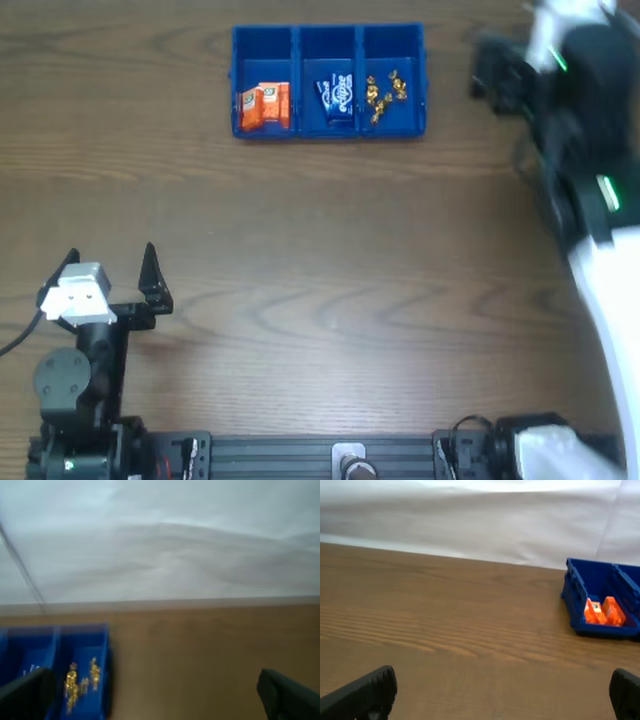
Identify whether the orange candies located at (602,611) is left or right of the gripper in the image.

Right

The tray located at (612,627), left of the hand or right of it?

Right

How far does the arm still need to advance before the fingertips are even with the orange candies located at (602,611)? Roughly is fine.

301 mm

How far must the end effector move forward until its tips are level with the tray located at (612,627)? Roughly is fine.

237 mm

